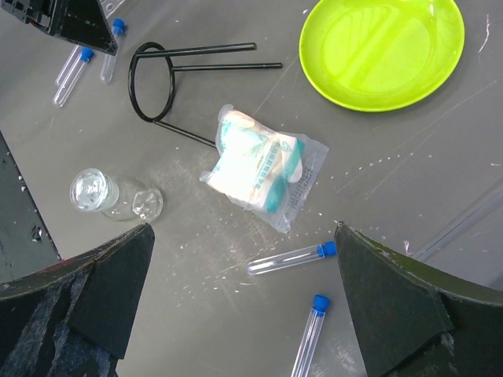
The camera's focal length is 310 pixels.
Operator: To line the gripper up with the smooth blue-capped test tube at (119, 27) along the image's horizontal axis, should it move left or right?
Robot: Left
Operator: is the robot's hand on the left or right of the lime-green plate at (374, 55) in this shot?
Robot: Left
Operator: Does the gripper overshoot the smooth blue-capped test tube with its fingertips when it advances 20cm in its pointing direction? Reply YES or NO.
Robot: NO
